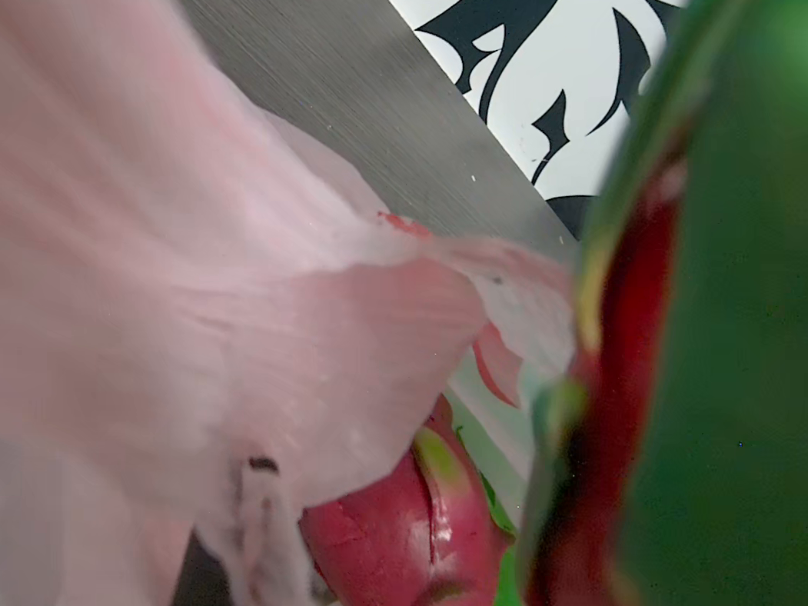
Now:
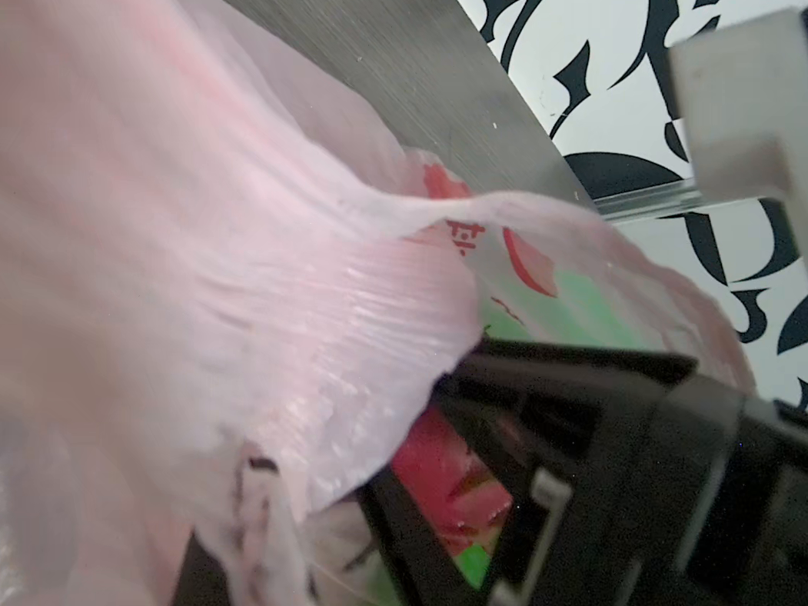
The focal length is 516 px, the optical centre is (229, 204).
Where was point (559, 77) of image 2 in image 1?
[537, 124]
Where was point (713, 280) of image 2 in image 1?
hidden
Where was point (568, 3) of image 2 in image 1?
[541, 56]
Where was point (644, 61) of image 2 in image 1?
[620, 108]
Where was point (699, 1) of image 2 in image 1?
[669, 51]
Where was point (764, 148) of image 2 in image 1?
moved
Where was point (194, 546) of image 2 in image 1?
on the gripper
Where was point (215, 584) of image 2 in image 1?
on the gripper
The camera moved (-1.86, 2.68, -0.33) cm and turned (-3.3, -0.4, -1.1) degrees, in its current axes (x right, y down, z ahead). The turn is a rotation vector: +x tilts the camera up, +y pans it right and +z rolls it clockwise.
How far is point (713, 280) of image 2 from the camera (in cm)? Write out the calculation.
Match in image 1: hidden, so can't triangulate
Estimated depth ≈ 73.7 cm
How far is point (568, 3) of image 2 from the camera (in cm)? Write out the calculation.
Match in image 1: (541, 56)
Lens distortion: small, but non-square pixels can throw off triangulation
Estimated depth ≈ 60.0 cm
